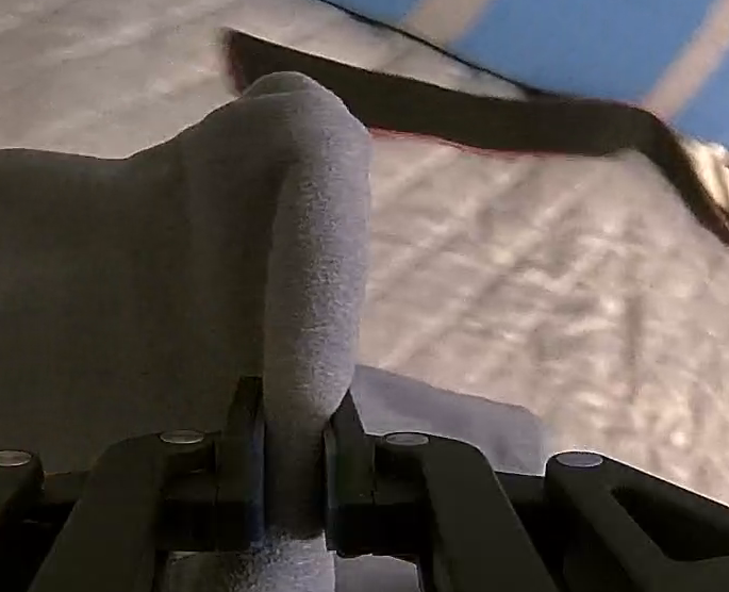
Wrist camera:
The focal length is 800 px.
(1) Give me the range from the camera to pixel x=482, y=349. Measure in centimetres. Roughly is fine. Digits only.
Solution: 49
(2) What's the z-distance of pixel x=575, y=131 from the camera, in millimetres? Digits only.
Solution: 581
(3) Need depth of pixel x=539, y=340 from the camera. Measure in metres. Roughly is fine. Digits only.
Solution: 0.51
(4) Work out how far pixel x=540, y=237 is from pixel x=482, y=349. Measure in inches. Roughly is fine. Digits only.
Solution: 4
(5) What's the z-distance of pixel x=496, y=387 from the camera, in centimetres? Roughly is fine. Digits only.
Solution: 48
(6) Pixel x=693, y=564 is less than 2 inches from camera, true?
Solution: no
